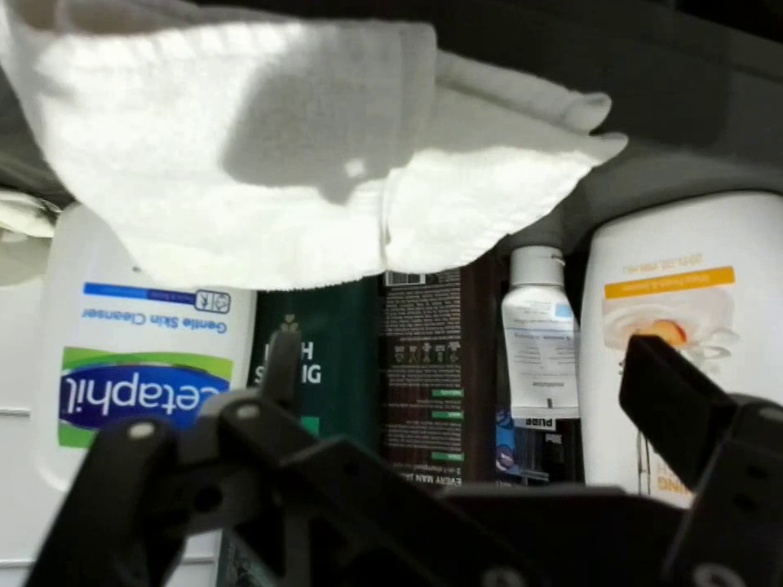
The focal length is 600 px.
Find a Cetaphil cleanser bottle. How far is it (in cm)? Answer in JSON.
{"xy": [144, 383], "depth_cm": 28.1}
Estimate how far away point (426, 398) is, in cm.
31.9
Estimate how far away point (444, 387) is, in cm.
31.4
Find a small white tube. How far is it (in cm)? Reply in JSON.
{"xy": [540, 350], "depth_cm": 32.3}
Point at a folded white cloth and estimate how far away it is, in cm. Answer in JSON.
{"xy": [182, 196], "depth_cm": 19.0}
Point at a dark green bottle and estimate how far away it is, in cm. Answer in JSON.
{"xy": [342, 359], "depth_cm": 29.4}
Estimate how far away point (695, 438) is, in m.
0.128
